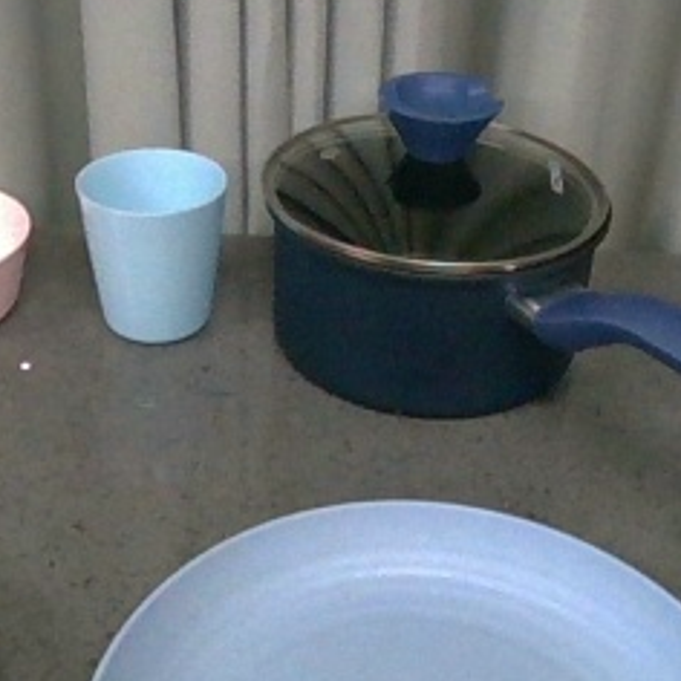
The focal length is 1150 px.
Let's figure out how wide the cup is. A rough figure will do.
66 mm
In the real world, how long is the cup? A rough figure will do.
108 mm
